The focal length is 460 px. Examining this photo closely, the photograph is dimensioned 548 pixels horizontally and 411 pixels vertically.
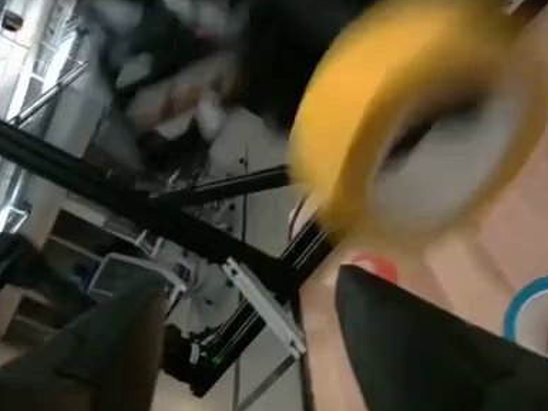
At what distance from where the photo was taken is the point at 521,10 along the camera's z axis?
1.604 feet

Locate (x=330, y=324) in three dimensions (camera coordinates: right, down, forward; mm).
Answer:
(62, 137, 540)

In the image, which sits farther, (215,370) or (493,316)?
(215,370)

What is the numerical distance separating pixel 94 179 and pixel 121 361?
522 millimetres

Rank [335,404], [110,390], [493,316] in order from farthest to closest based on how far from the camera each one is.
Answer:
[335,404]
[493,316]
[110,390]

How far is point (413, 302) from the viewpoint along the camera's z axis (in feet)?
0.285

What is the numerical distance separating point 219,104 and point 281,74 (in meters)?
0.028

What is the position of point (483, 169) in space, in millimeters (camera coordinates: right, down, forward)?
(50, -9, 121)

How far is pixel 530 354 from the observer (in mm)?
69

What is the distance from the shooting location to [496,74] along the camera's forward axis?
0.109 meters

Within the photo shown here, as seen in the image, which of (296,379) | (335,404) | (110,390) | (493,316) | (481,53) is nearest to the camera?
(110,390)

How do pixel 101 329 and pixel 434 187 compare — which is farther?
pixel 434 187

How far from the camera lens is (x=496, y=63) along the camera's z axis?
0.107m

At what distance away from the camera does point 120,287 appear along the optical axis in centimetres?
320.6

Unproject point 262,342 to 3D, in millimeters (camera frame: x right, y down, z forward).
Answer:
(-19, 193, 649)

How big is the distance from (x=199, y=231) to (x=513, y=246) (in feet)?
1.142

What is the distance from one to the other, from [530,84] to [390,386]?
7.5 centimetres

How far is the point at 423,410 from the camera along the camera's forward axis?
0.075 metres

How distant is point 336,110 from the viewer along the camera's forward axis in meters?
0.106

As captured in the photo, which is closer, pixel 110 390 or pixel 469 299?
pixel 110 390

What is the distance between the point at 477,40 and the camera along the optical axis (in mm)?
103

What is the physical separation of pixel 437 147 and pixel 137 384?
0.294 ft
